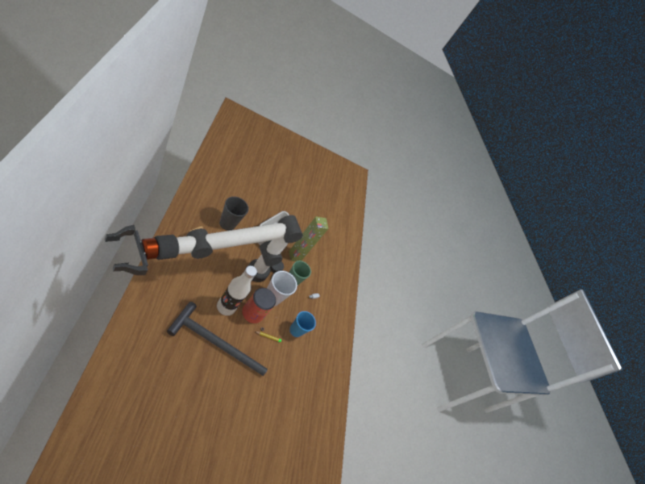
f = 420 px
further back: the hammer located at (212, 338) or the box located at (309, 239) - the box
farther of the point at (225, 347) and the point at (300, 266) - the point at (300, 266)
measured depth of the cup located at (235, 208) - 5 ft
